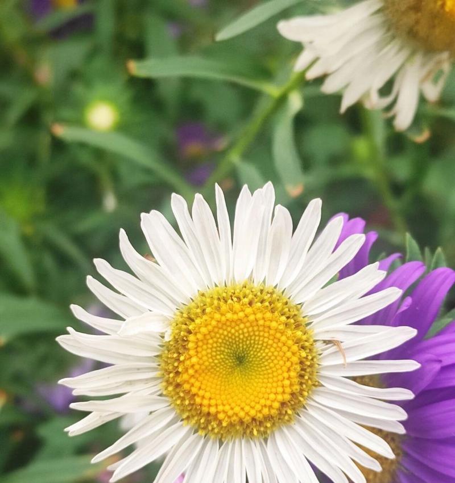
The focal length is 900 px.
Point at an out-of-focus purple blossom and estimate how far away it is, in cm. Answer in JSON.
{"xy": [61, 391], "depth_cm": 20.5}
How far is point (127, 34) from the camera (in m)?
0.219
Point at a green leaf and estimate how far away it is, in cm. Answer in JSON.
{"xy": [199, 70], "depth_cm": 16.3}
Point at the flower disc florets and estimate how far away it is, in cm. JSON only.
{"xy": [239, 361], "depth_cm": 13.5}
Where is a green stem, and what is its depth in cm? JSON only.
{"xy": [383, 170], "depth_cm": 20.6}
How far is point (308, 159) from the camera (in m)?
0.227
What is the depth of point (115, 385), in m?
0.130
